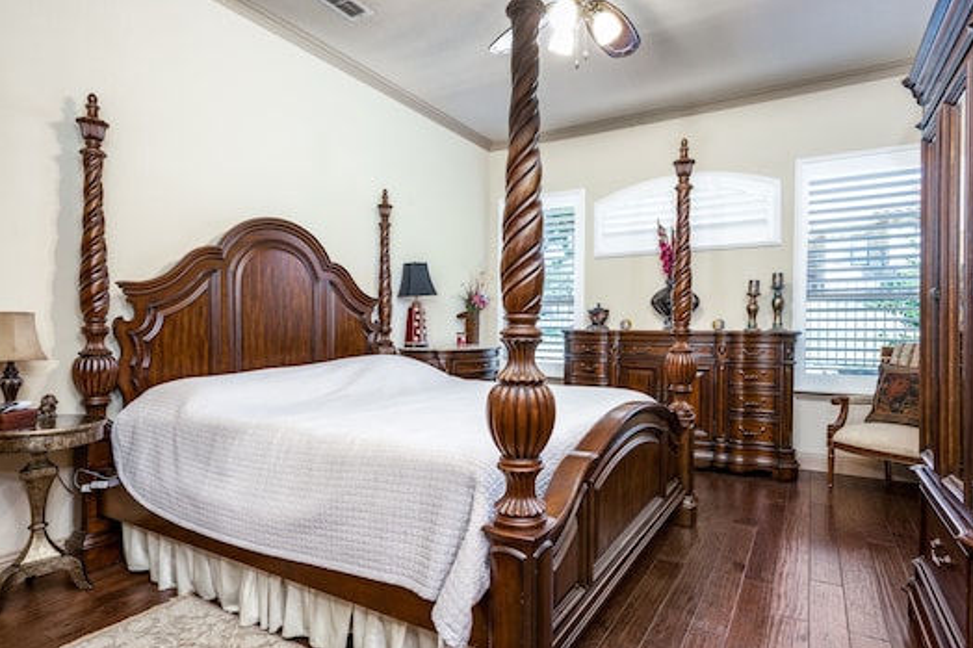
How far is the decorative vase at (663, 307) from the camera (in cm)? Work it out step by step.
Opposite edges: (666, 283), (665, 328)
True size ≈ 37.8 cm
Apparent size = √((666 − 665)² + (328 − 283)²) = 45 px
Focal length ≈ 540 px
Depth = focal length × true size ÷ apparent size = 540 × 37.8 ÷ 45 = 453.6 cm
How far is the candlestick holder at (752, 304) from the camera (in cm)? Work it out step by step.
Opposite edges: (753, 279), (753, 329)
True size ≈ 39.4 cm
Apparent size = 329 − 279 = 50 px
Depth = focal length × true size ÷ apparent size = 540 × 39.4 ÷ 50 = 425.5 cm
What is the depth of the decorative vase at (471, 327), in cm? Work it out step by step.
Opposite edges: (470, 309), (469, 344)
True size ≈ 33.1 cm
Apparent size = √((470 − 469)² + (344 − 309)²) = 35 px
Depth = focal length × true size ÷ apparent size = 540 × 33.1 ÷ 35 = 510.7 cm
